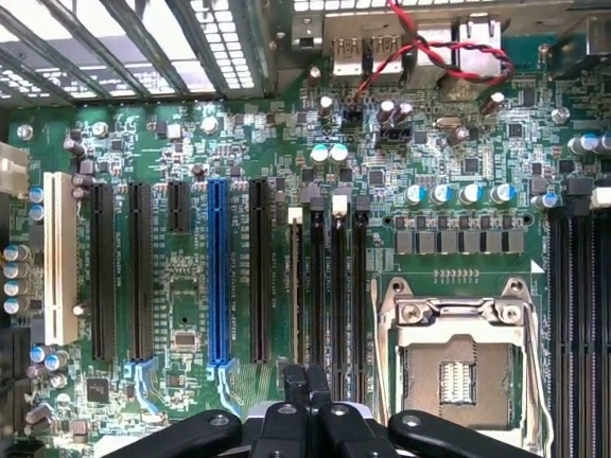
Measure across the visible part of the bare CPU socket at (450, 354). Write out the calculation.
Actual size: about 6.0 cm
Edge pixels: (397, 353), (523, 357)
Apparent size = sqrt((523 - 397)^2 + (357 - 353)^2) = 126 px
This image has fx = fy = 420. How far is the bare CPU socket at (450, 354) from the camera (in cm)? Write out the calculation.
Depth = focal length * actual size / apparent size = 420 * 6.0 / 126 = 20.0 cm
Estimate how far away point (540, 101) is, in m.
0.199
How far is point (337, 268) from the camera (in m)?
0.203
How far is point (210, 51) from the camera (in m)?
0.162
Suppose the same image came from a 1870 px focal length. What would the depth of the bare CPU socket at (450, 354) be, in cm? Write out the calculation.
Depth = focal length * actual size / apparent size = 1870 * 6.0 / 126 = 89.0 cm
